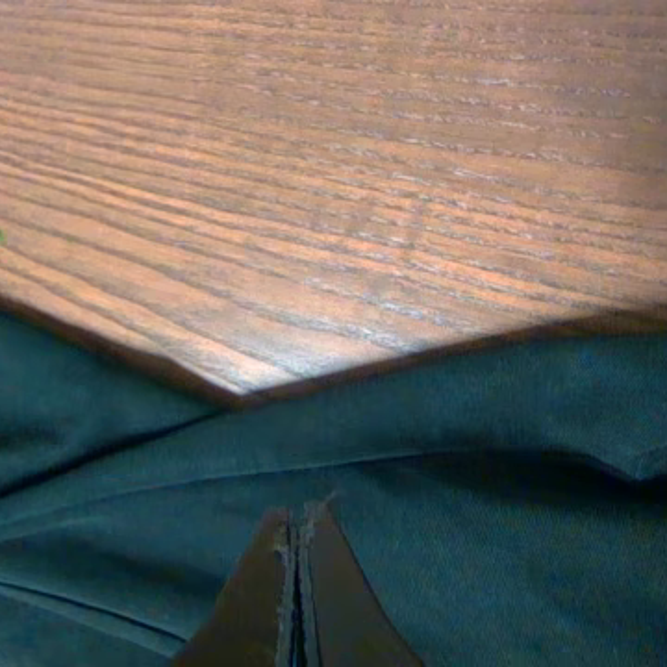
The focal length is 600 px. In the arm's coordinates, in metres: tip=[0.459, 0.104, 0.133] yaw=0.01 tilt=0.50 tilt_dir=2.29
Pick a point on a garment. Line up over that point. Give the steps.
Garment: at (606, 497)
Going straight down, the gripper lands at: (422, 406)
Gap right in the picture ≈ 0.063 m
Gap up in the picture ≈ -0.028 m
Picture right, in the arm's axes = (cos(yaw), sin(yaw)) = (cos(0.01), sin(0.01)) = (1.000, 0.010)
Picture up, in the arm's axes = (-sin(yaw), cos(yaw)) = (-0.010, 1.000)
Move = gap right × picture right + gap up × picture up = 0.063 × (1.000, 0.010) + (-0.028) × (-0.010, 1.000) = (0.063, -0.027) m
New position = tip + move = (0.459, 0.104) + (0.063, -0.027) = (0.522, 0.077) m
Distance to move = √(0.063² + (-0.027)²) = 0.069 m
Lined up already (within 0.02 m)? 0.069 ≥ 0.02, so no
